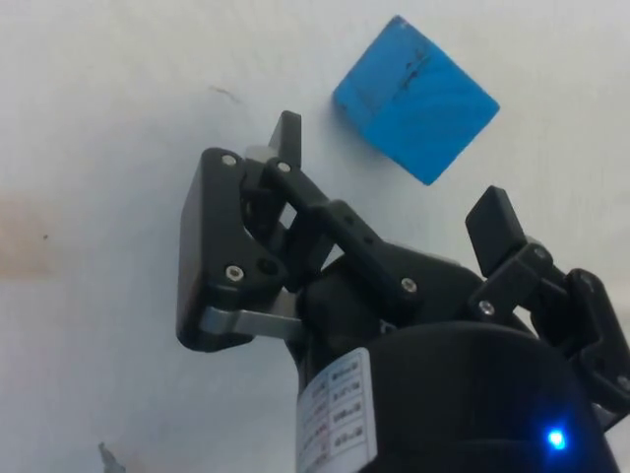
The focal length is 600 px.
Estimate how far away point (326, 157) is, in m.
0.323
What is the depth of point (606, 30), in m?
0.319
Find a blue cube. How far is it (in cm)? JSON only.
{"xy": [413, 100], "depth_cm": 25.9}
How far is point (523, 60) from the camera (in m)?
0.318
